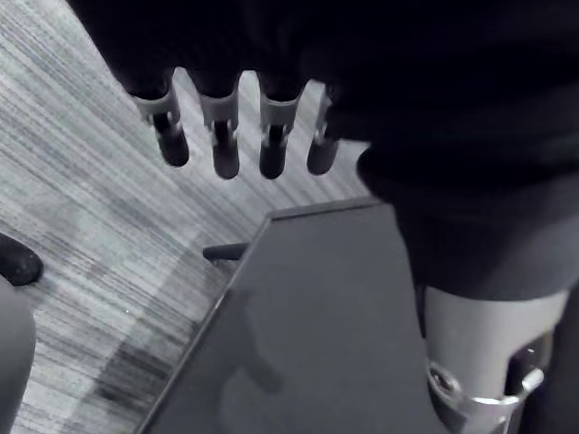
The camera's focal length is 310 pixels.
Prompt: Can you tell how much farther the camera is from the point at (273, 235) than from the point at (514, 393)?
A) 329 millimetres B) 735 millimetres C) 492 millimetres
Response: A

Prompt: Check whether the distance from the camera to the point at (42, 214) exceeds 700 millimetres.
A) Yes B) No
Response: B

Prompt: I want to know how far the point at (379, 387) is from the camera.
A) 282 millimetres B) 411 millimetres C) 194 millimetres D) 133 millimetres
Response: C

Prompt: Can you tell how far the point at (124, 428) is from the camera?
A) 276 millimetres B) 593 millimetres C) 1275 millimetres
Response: B

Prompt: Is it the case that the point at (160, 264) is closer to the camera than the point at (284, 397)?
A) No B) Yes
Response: A

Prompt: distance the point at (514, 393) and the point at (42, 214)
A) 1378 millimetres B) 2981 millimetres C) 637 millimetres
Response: C

